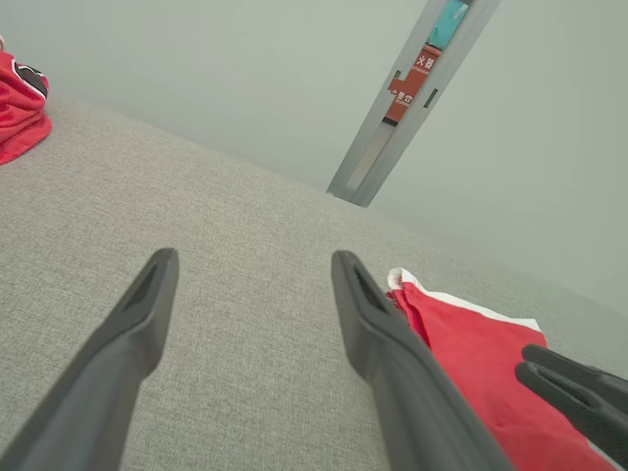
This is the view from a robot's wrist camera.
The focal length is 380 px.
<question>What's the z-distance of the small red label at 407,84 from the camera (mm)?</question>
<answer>720</answer>
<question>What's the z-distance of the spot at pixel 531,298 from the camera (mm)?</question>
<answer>499</answer>
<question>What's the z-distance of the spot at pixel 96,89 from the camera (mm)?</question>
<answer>662</answer>
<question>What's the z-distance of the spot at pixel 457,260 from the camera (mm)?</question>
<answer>494</answer>
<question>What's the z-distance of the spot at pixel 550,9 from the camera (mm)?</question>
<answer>666</answer>
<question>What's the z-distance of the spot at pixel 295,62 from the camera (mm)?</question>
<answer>674</answer>
